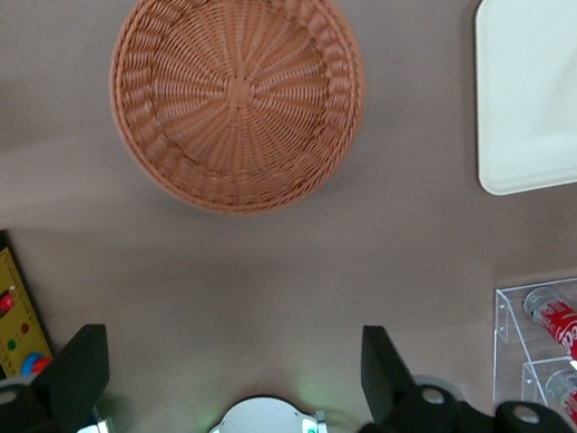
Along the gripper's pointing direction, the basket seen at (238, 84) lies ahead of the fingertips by 398 millimetres.
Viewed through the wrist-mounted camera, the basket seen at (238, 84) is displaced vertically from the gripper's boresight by 124 millimetres up.
